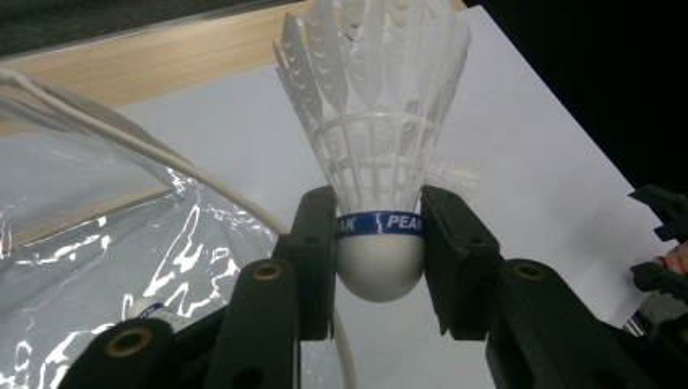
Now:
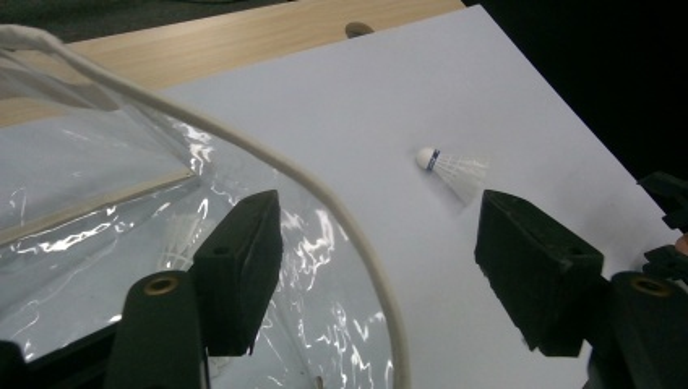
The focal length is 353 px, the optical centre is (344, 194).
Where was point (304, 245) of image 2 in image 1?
hidden
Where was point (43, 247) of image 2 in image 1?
[36, 256]
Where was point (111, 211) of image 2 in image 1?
[103, 221]
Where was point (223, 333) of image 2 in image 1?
on the gripper
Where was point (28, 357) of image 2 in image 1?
[20, 364]
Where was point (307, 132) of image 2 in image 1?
[298, 140]
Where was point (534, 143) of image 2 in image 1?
[529, 151]
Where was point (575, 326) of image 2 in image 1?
on the gripper
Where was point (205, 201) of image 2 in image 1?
[194, 211]
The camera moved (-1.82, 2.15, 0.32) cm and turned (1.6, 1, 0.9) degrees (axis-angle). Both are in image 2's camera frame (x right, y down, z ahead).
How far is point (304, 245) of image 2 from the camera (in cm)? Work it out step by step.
In image 1: hidden, so can't triangulate
Depth by eye ~ 34.4 cm
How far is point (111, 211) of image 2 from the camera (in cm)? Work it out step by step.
In image 1: (103, 221)
Lens distortion: small
Corrected for the turn = (103, 221) rotated by (-1.6, -1, -0.9) degrees = (94, 235)
Disparity in y = 235 - 211 = 24 px
Pixels from centre = 235 - 194 = 41 px
Depth = (focal length * move down - pixels from centre * move ahead) / disparity = (353 * 2.15 - 41 * 0.32) / 24 = (758.95 - 13.12) / 24 = 745.83 / 24 = 31.1 cm
